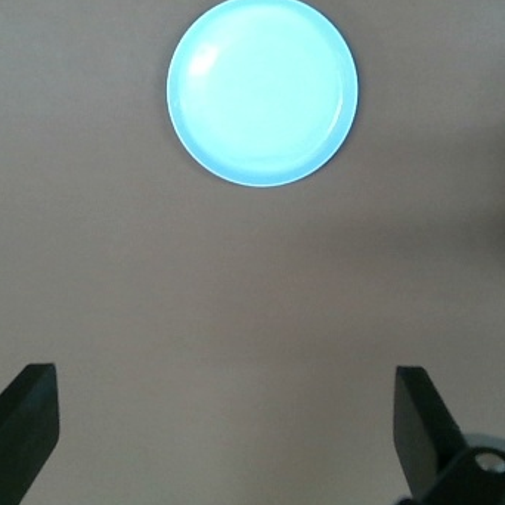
1. Can you tell me the distance from the gripper's fingers to the light blue plate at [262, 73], in inches? Return JSON.
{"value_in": 17.2}
